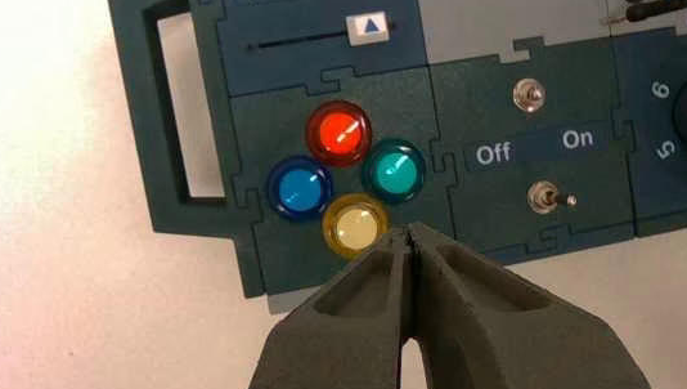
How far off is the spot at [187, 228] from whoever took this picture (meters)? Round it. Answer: Approx. 0.28 meters
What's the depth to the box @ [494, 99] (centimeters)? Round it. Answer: Approx. 28 centimeters
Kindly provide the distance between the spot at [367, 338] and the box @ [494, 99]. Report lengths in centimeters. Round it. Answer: Approx. 23 centimeters
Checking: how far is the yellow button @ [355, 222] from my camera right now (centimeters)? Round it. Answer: Approx. 28 centimeters
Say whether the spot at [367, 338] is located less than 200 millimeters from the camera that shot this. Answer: Yep
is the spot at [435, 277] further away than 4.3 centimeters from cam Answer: Yep
